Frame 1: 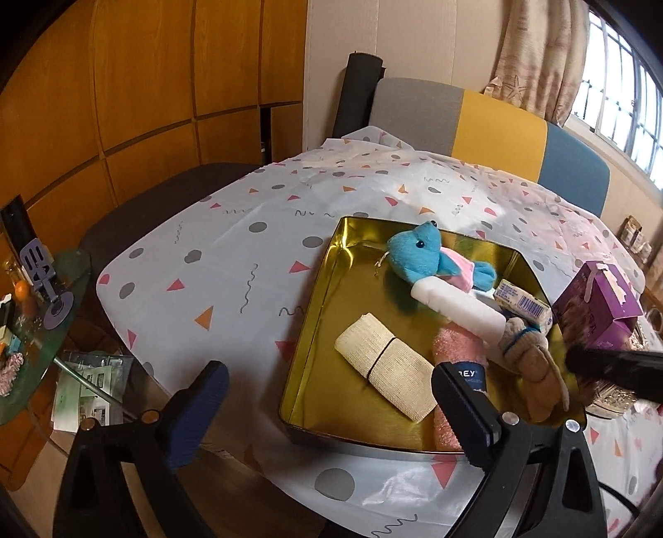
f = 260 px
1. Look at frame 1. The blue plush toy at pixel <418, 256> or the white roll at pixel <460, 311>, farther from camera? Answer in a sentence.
Between the white roll at pixel <460, 311> and the blue plush toy at pixel <418, 256>, the one that lies farther from the camera is the blue plush toy.
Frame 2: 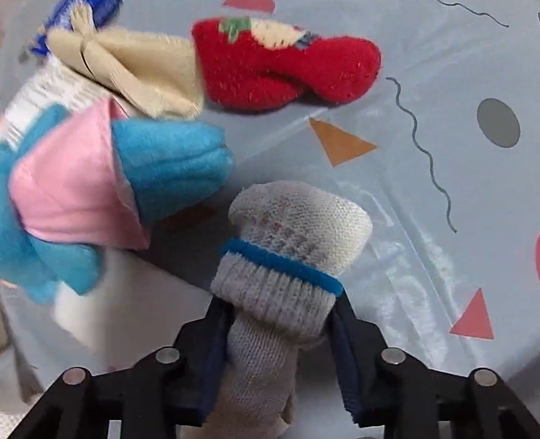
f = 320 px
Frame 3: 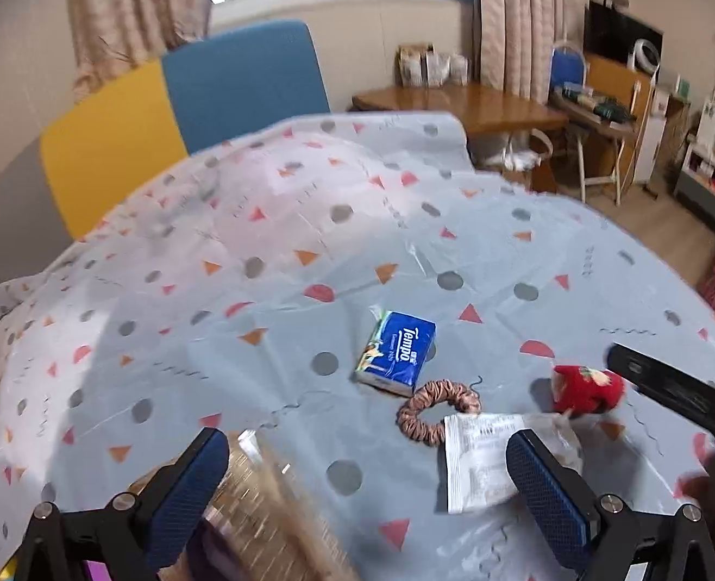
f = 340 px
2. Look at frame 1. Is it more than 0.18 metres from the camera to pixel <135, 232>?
yes
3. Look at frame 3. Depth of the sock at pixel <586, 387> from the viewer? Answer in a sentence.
The z-distance from the camera to the sock at pixel <586, 387> is 0.230 metres.
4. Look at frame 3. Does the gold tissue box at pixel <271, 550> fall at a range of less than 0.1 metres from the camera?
no
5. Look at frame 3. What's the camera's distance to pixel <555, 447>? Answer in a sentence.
Looking through the camera, pixel <555, 447> is about 0.212 metres away.
